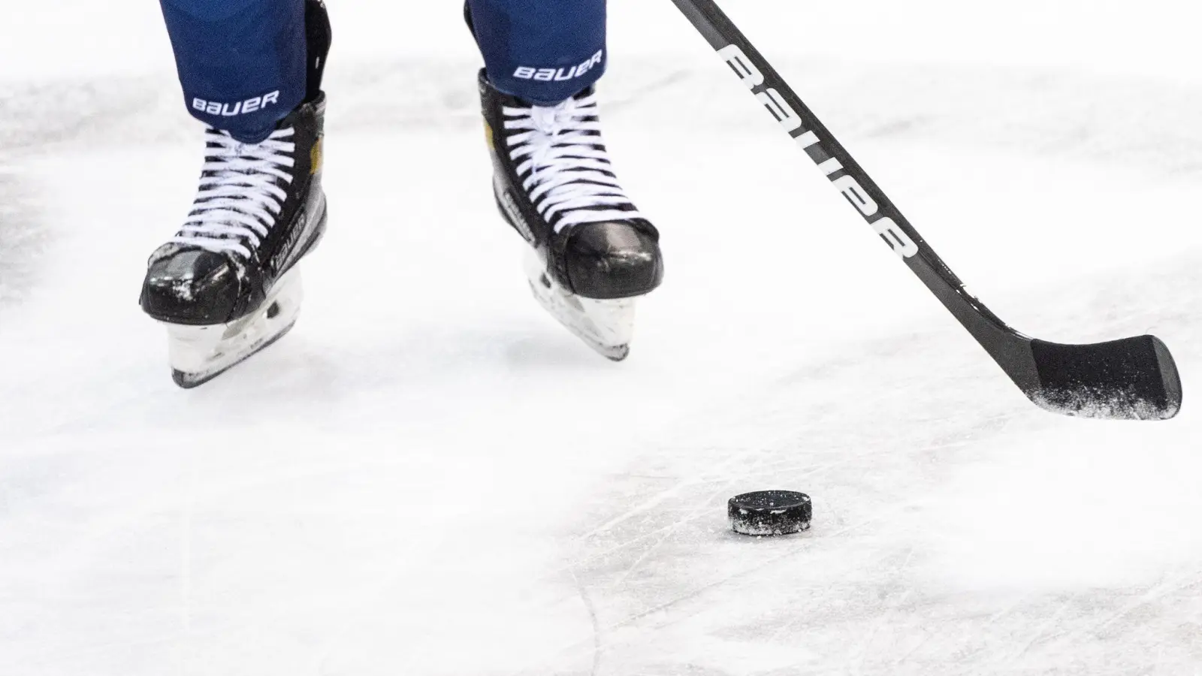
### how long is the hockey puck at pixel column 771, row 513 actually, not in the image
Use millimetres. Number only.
73

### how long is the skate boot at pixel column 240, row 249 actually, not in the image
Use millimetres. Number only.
333

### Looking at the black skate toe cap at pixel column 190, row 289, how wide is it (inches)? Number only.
3.7

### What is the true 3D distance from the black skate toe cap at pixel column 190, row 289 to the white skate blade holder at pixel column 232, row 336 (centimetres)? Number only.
13.7

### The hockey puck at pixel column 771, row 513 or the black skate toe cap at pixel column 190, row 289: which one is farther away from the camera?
black skate toe cap

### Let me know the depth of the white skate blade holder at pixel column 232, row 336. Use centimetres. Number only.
237.7

